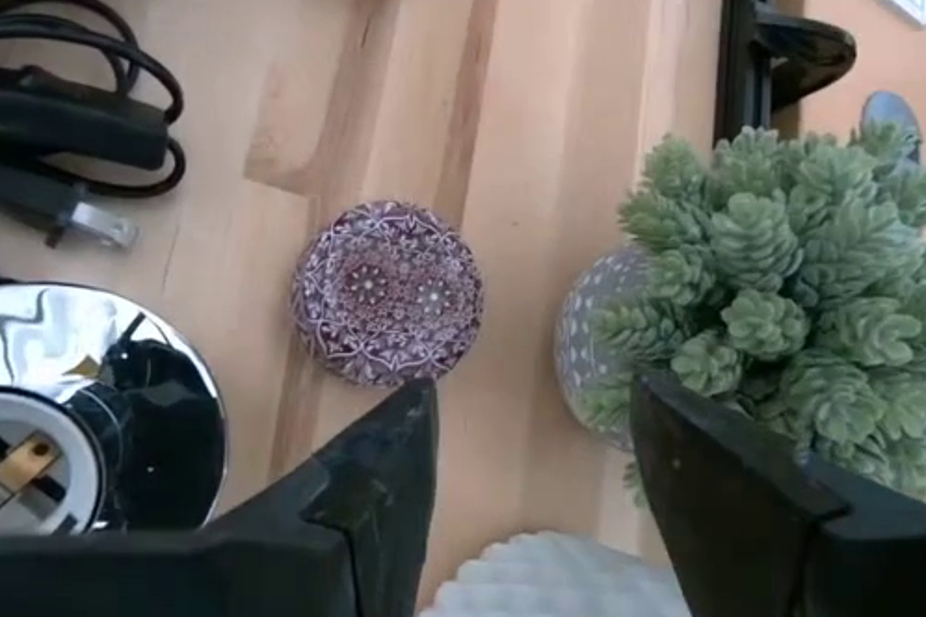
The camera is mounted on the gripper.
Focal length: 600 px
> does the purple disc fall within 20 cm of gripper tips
yes
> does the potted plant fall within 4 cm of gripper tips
no
